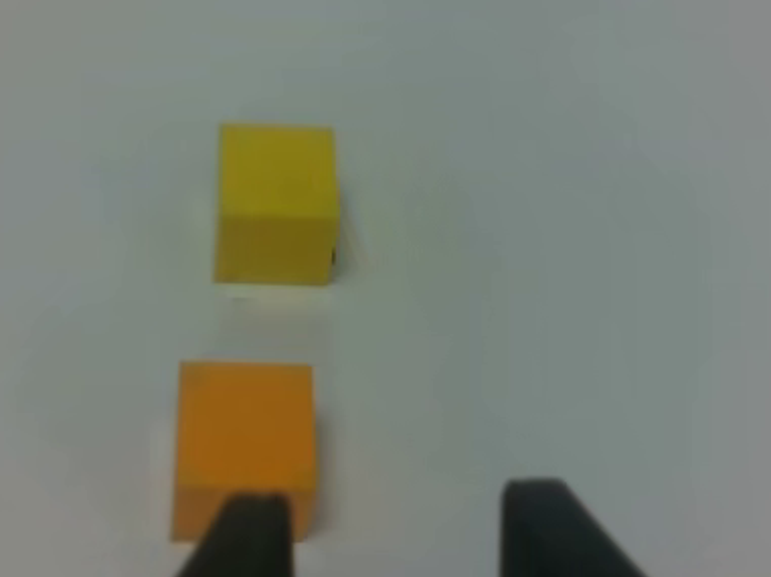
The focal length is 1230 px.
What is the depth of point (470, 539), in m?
0.383
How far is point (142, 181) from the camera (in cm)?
45.1
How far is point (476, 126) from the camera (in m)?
0.496
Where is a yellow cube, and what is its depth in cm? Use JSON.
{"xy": [280, 191], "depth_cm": 40.7}
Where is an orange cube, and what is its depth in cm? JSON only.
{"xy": [247, 438], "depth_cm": 35.4}
